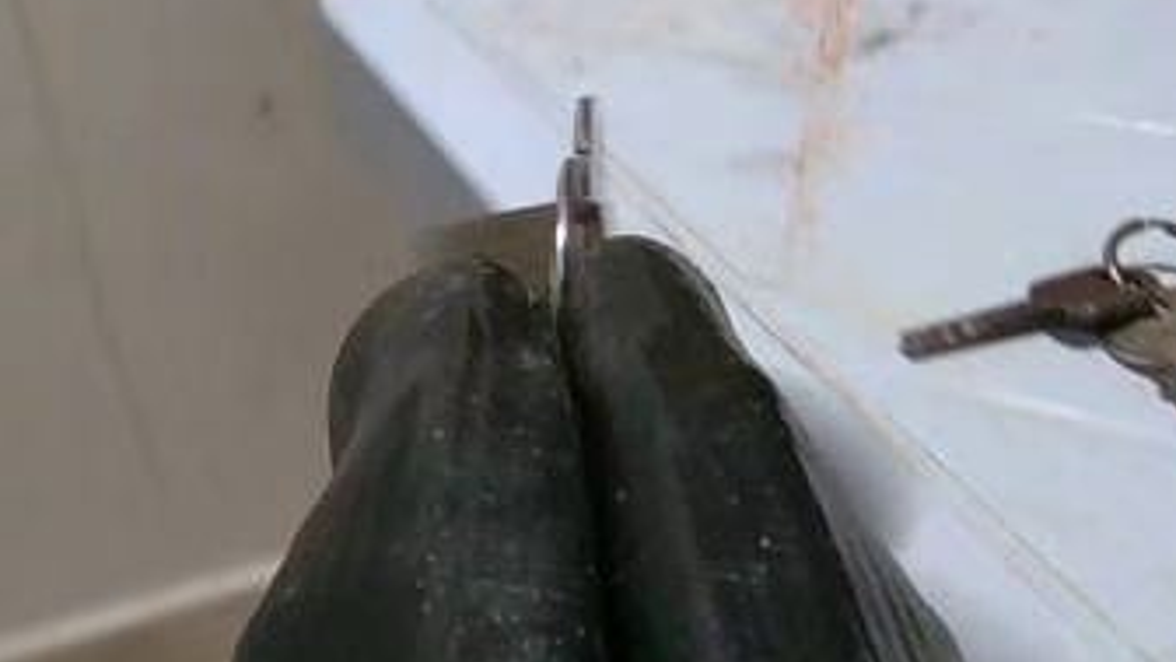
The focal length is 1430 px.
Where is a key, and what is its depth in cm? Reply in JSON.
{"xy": [1086, 302], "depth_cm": 28.8}
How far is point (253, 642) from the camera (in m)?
0.065
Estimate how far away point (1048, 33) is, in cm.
39.7
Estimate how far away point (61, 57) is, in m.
0.856
